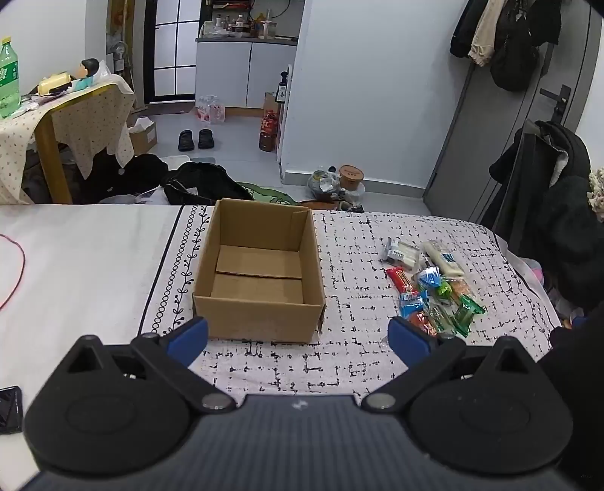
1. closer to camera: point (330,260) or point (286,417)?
Point (286,417).
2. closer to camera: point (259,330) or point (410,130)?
Point (259,330).
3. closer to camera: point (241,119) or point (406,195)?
Point (406,195).
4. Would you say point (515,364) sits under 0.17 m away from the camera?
yes
